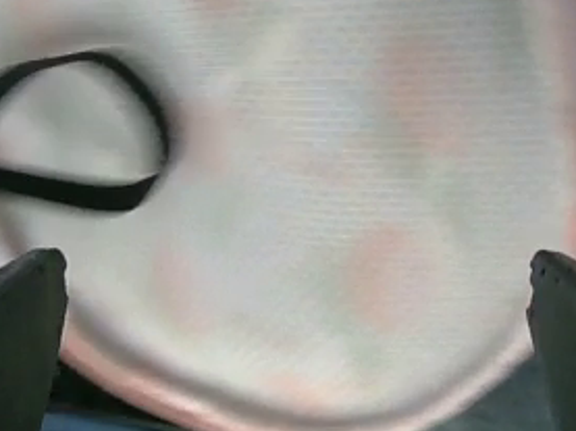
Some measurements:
The depth of the point at x=248, y=75 exceeds that of the point at x=13, y=305 by 69 mm.
The distance of the point at x=165, y=69 from the point at x=13, y=305 is about 94 mm.
Measured from the camera, the farther of the point at x=9, y=69 and the point at x=398, y=167 is the point at x=9, y=69.
When the point at x=92, y=429 and the point at x=165, y=69 are compared by camera distance, the farther is the point at x=92, y=429.
Between the point at x=398, y=167 and the point at x=248, y=75, the distance is 42 mm.
The z-distance from the camera to the point at x=225, y=82 is 198 mm.
